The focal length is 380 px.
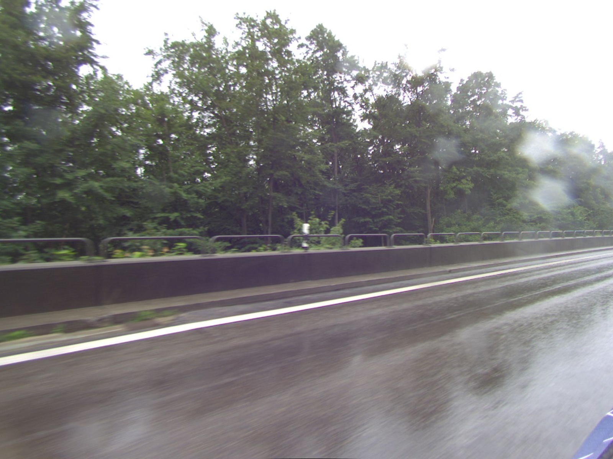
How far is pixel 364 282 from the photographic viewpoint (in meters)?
9.53

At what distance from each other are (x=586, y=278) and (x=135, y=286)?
11.8m

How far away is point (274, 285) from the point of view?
848 cm

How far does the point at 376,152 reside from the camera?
3509 centimetres

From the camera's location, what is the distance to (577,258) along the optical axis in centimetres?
1740

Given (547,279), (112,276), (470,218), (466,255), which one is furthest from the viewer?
(470,218)

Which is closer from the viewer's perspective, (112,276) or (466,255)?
(112,276)

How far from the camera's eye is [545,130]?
54.7m

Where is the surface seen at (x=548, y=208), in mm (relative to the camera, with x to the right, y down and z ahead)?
(22818, -1901, 35332)

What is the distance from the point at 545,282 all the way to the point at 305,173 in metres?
15.7

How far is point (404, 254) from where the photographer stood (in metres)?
11.9

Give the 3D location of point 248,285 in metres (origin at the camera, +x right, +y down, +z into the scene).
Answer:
(-1.25, 1.16, 8.25)

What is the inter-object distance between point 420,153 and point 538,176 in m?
18.7

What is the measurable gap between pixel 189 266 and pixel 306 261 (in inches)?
117

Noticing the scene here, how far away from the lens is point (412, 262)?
12.1 metres

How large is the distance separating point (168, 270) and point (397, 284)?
226 inches

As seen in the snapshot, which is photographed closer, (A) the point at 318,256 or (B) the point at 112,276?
(B) the point at 112,276

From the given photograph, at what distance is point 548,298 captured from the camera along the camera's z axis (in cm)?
781

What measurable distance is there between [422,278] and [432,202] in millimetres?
28867

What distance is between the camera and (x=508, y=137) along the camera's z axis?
1778 inches

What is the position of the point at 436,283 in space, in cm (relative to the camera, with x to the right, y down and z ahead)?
(335, 134, 975)

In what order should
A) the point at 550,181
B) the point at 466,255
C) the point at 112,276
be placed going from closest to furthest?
1. the point at 112,276
2. the point at 466,255
3. the point at 550,181
